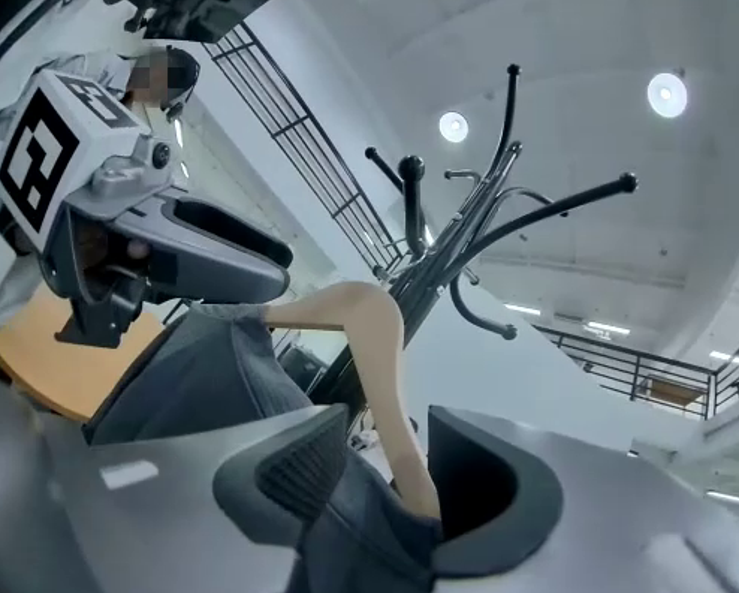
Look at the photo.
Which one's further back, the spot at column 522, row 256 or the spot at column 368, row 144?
The spot at column 522, row 256
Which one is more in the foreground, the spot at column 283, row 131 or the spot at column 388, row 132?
The spot at column 283, row 131
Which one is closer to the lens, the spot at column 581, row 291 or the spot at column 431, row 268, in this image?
The spot at column 431, row 268
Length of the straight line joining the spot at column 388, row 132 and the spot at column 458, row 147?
5.1ft
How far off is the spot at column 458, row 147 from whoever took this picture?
12.9ft
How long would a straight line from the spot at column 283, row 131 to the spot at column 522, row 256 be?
20.3ft
